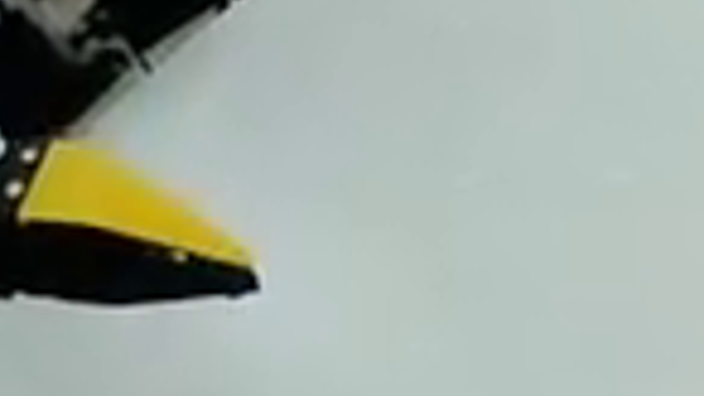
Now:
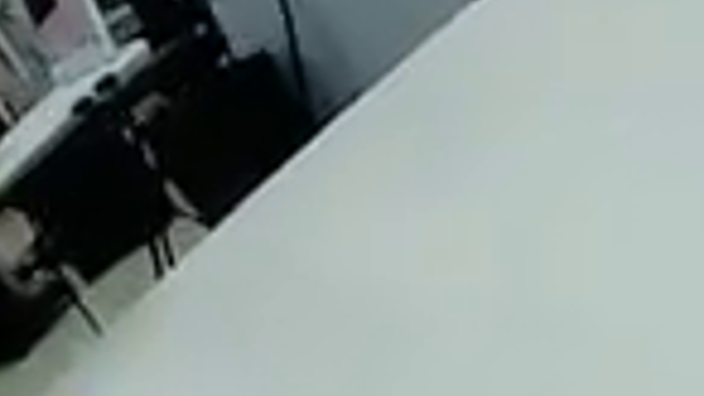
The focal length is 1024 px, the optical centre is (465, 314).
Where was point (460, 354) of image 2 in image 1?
[556, 79]
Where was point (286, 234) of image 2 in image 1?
out of view
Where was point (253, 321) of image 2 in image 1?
[324, 51]
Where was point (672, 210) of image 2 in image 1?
out of view
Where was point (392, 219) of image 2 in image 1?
out of view
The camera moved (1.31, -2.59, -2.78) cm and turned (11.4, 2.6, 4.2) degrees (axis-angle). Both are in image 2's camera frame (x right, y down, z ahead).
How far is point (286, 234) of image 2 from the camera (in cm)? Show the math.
Match in image 1: out of view, so can't triangulate
Depth by eye ~ 57.3 cm
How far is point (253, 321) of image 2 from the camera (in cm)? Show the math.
Match in image 1: (324, 51)
Lens distortion: too large to triangulate
Depth by eye ~ 49.8 cm
